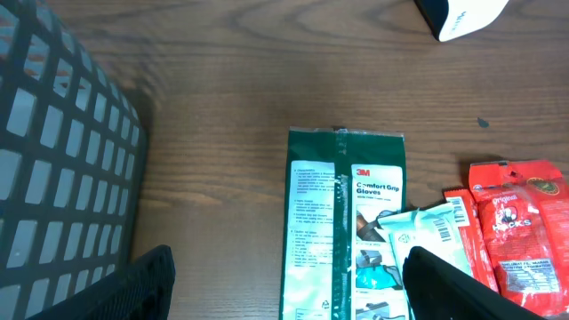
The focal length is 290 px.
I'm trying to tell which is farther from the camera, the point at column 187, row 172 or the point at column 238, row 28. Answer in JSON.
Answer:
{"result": "point at column 238, row 28"}
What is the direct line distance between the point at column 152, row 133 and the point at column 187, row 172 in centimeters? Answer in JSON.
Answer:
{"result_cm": 7.0}
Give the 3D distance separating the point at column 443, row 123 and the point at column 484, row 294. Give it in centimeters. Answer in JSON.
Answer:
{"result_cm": 34.1}
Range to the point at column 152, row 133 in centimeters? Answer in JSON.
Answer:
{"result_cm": 36.3}
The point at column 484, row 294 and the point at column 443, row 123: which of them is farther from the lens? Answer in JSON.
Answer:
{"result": "point at column 443, row 123"}
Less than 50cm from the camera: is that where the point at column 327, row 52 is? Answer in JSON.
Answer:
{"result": true}
